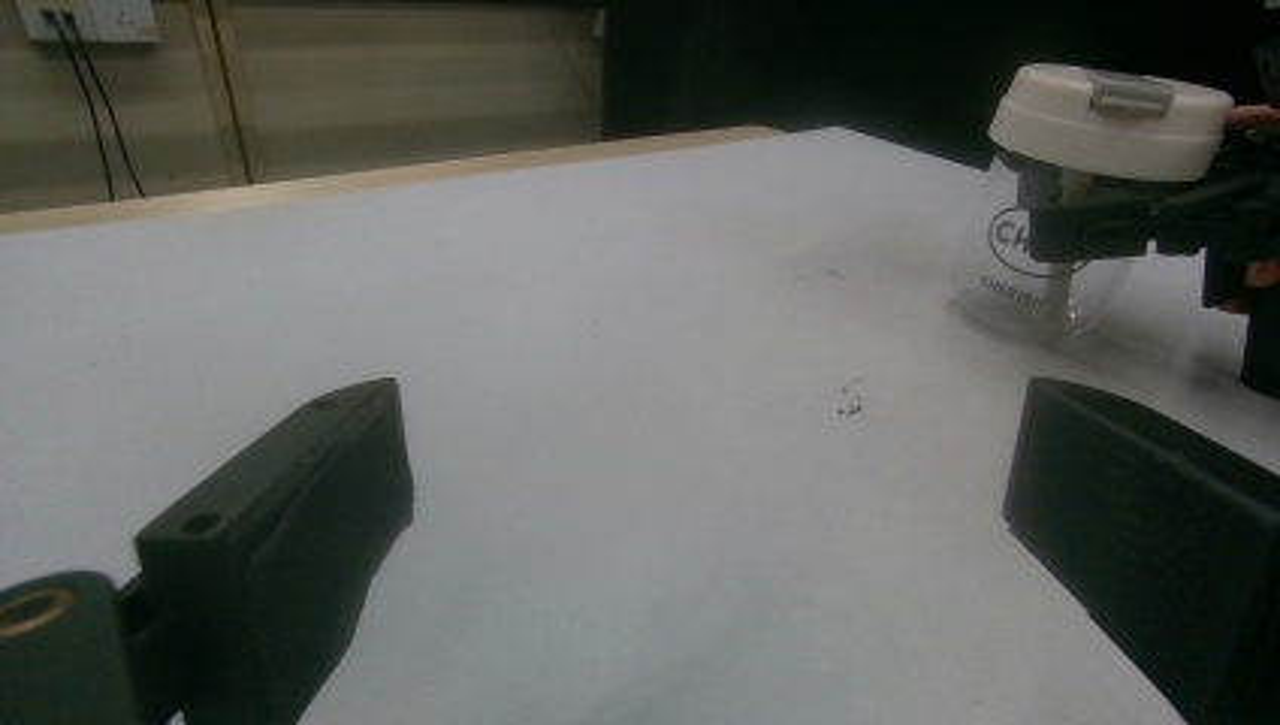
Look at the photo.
Prompt: What's the white lid at (1130, 128)'s width?
a. 39 millimeters
b. 10 millimeters
c. 20 millimeters
Response: a

Prompt: From this vantage point, how far off is the white lid at (1130, 128)?
a. 495 millimeters
b. 979 millimeters
c. 251 millimeters
d. 1933 millimeters
Response: c

